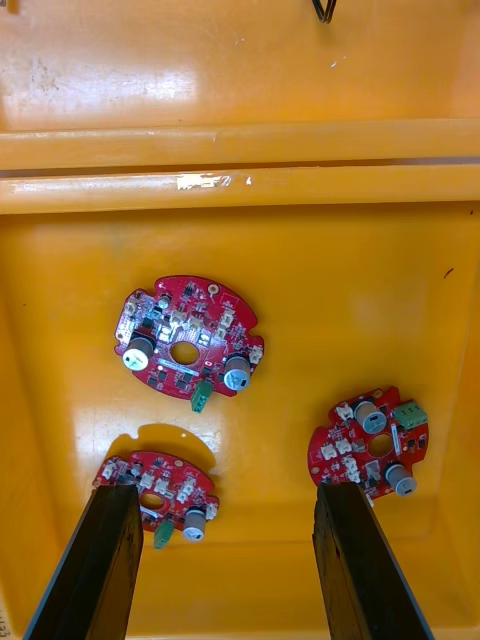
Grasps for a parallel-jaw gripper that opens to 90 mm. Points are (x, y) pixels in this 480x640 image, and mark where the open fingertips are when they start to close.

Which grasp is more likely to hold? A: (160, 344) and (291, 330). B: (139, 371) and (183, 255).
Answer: B

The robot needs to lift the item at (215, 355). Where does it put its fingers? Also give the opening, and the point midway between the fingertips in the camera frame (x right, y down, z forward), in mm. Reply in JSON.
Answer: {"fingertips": [[228, 268], [228, 399]], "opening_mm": 90, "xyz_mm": [-1, 18, 250]}

